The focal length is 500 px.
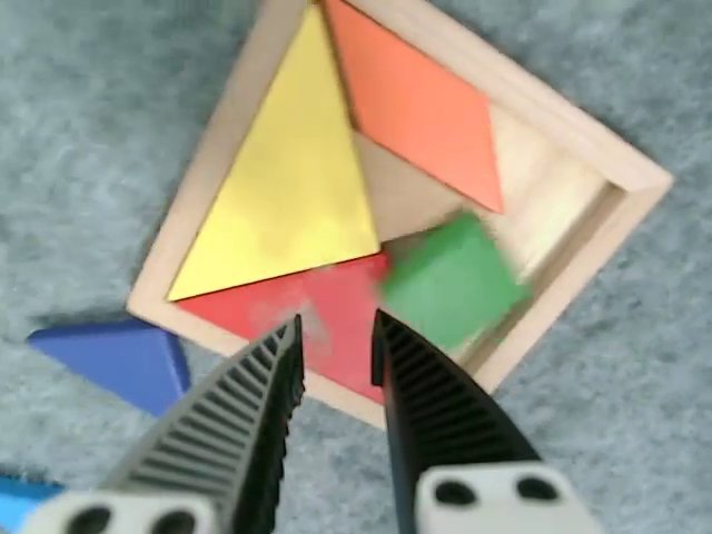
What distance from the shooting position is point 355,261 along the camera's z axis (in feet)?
0.48

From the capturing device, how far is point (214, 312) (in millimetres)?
156

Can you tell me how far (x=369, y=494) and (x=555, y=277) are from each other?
0.387 feet

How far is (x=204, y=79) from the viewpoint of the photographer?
0.444ft

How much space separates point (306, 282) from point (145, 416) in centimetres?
9.1

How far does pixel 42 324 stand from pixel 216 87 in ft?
0.33

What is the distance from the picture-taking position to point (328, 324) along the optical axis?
157 mm

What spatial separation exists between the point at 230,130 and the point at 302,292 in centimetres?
5.1

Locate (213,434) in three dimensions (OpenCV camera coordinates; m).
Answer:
(-0.023, 0.030, 0.087)

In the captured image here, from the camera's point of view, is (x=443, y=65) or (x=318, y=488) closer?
(x=443, y=65)

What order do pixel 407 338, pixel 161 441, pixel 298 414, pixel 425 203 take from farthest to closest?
pixel 298 414
pixel 425 203
pixel 407 338
pixel 161 441

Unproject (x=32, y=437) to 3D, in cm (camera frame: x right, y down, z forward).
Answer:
(-12.1, 6.9, 19.7)

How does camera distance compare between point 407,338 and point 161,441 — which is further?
point 407,338

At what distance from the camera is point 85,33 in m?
0.13

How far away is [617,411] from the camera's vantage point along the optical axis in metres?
0.18

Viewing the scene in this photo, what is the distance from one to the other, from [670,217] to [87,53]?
6.36 inches

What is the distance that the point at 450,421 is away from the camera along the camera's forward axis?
0.297 ft

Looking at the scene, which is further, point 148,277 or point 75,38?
point 148,277

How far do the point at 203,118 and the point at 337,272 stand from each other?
0.06 metres

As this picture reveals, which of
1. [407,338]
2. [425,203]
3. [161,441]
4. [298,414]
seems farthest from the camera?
[298,414]

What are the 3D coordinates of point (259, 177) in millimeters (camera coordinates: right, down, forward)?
(-23, -23, 136)

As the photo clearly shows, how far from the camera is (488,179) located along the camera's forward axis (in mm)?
134

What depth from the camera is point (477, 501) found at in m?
0.07
